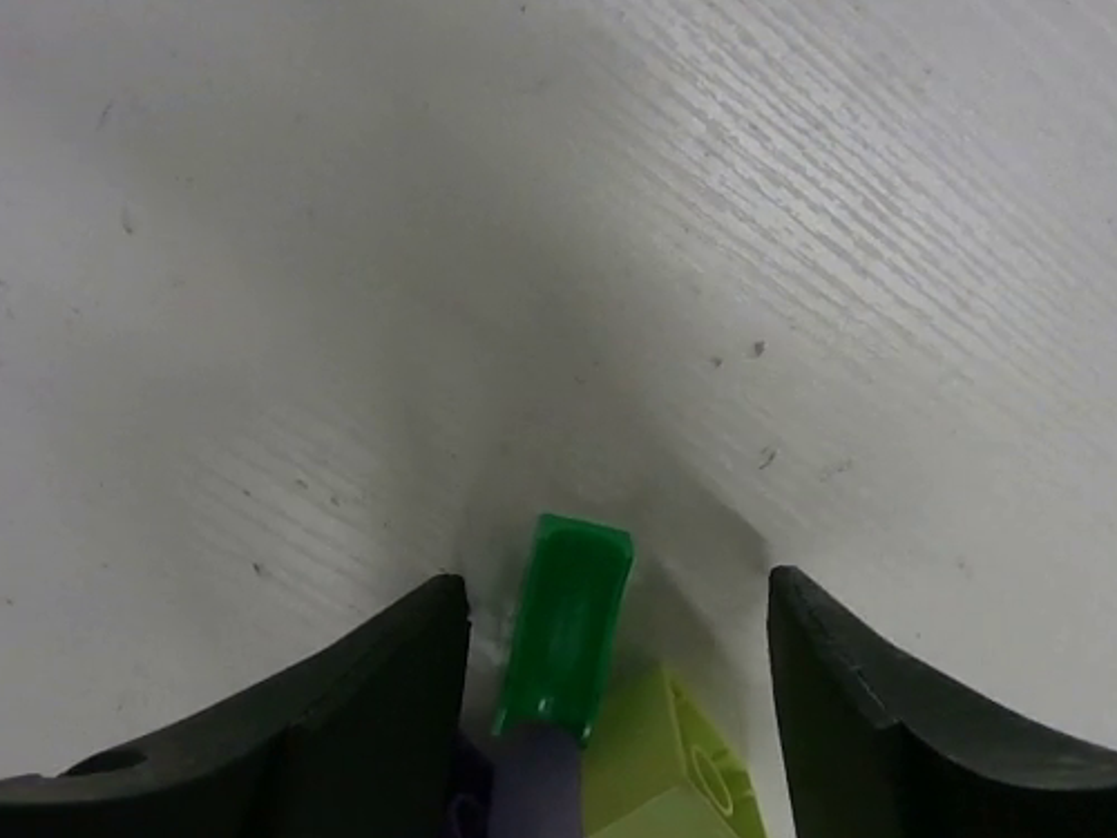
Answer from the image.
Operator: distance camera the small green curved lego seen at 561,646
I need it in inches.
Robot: 5.8
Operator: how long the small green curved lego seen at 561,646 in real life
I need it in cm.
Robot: 3.4
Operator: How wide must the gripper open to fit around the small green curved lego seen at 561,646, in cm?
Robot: 1.6
